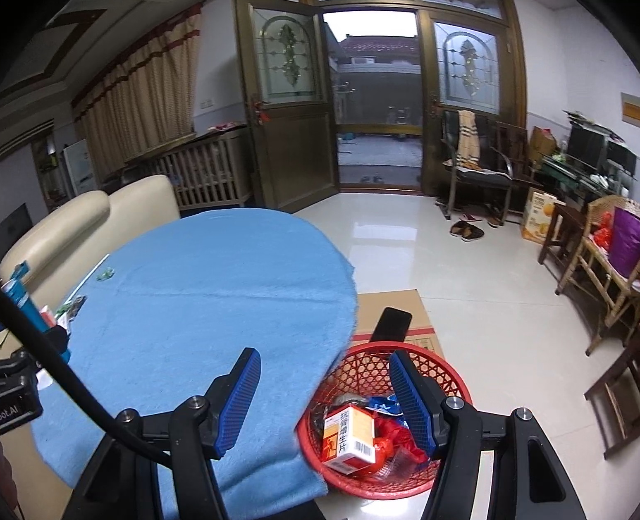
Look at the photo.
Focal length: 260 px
Question: Would point (216, 113) be more than 14 feet from the camera in this shot?
Answer: nope

Question: For this image, determine the depth of point (245, 302). (Unit: feet)
Answer: 1.3 feet

Question: What's the distance to point (476, 361) from the camera position? (Unit: feet)
Answer: 2.9 feet

